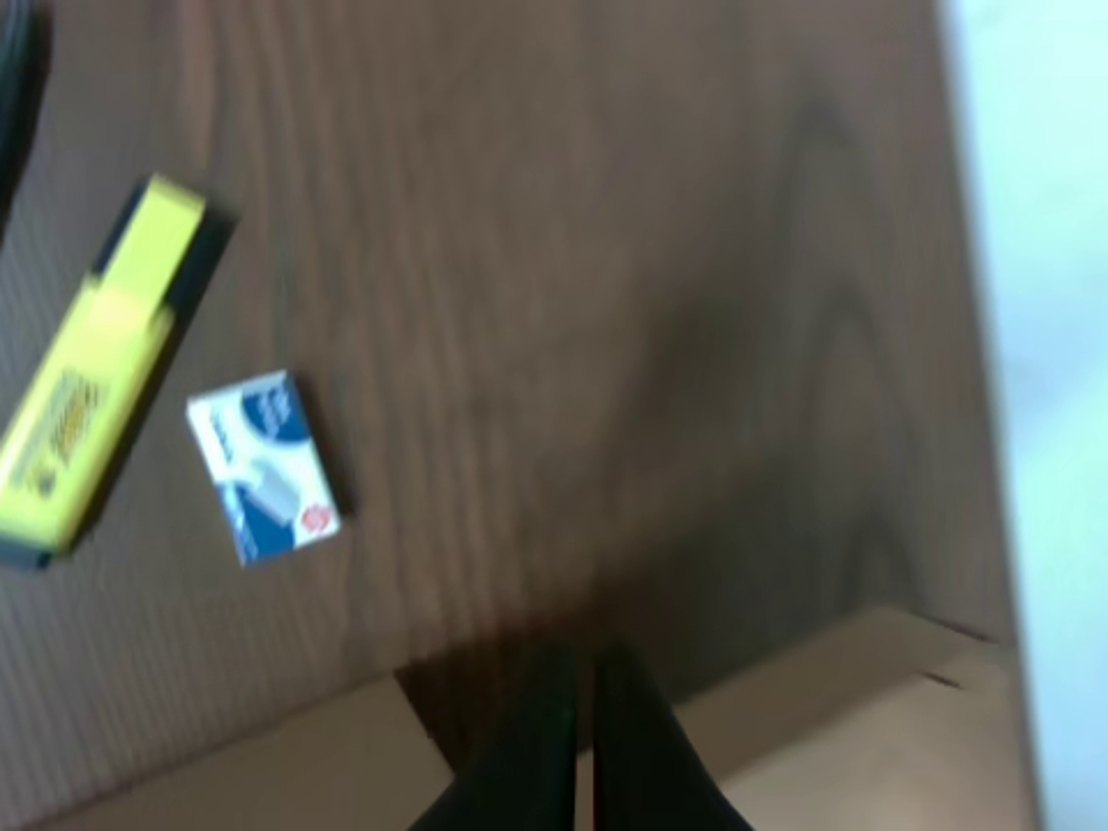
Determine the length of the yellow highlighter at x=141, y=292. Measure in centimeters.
11.6 cm
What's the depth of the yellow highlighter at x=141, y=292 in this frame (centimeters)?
21.4 cm
